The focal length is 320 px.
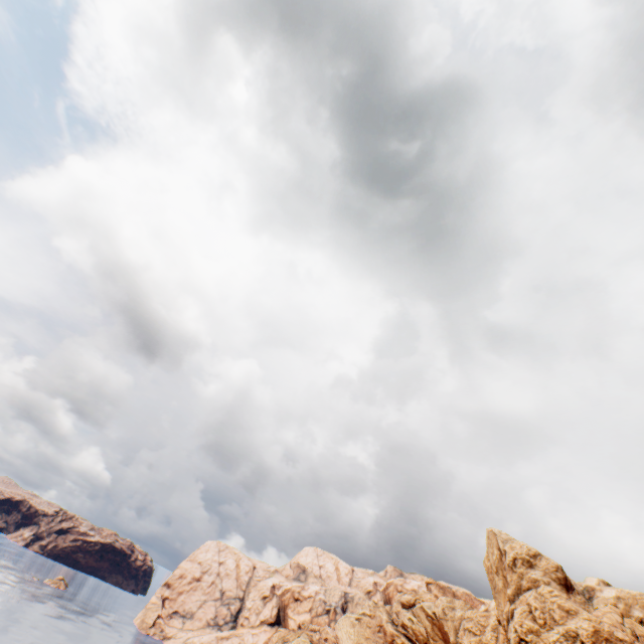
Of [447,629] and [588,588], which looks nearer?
[588,588]

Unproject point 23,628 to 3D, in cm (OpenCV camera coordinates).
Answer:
(-5609, 5760, 6053)

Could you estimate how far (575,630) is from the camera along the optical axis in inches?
1737

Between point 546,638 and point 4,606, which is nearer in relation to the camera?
point 546,638

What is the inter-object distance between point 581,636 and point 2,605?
340 feet

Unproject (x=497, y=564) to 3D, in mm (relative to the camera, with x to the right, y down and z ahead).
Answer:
(33417, 46057, 61281)

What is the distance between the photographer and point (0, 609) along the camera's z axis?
63812mm

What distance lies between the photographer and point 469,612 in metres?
66.9

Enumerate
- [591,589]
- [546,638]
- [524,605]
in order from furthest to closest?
[591,589] > [524,605] > [546,638]

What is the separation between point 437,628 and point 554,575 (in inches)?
1344

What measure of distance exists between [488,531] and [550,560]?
11.5m

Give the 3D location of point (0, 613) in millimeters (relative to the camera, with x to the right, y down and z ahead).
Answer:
(-62059, 56232, 62156)

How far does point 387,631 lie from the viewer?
3125 inches

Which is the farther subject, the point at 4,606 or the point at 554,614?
the point at 4,606

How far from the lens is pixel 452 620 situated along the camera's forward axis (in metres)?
68.8

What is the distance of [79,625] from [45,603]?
455 inches

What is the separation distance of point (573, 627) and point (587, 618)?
3057mm

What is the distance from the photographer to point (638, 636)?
46062mm

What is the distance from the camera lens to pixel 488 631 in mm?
61719

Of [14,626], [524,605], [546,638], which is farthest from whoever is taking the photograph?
[14,626]

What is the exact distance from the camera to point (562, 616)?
45812 millimetres

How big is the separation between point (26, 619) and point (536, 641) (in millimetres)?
92907

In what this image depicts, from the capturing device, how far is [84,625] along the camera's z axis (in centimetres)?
7638
